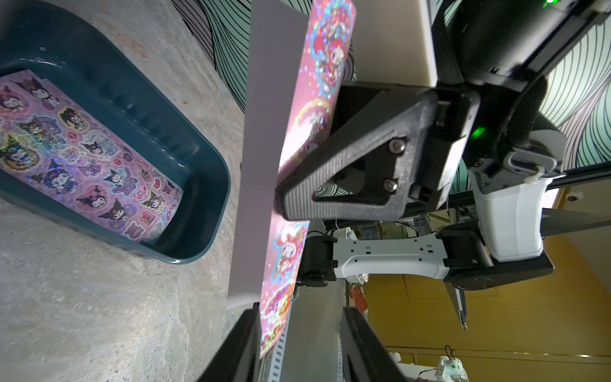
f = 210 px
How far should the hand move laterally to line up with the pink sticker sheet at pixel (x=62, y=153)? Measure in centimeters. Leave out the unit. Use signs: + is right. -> -23.4
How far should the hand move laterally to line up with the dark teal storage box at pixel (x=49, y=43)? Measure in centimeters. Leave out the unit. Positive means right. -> -24.0
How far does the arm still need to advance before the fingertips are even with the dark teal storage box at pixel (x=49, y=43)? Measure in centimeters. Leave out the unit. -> 18.1
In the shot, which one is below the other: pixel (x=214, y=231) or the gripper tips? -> the gripper tips
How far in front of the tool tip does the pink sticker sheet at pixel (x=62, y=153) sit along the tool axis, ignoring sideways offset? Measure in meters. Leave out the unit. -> 0.142
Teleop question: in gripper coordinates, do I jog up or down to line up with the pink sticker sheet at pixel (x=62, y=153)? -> up
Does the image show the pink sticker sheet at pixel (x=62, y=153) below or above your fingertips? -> above
